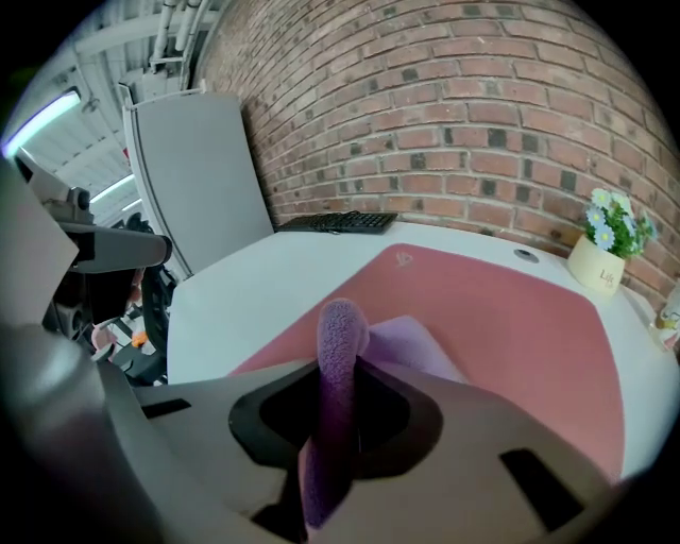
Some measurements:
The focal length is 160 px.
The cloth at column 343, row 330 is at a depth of 3.8 inches.
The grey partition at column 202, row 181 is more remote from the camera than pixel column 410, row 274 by 10.9 inches.
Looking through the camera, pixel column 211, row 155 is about 19.6 inches away.
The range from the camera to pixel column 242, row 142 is 22.7 inches.
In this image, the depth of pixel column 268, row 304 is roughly 9.1 inches.
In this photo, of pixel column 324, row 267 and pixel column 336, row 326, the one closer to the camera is pixel column 336, row 326.
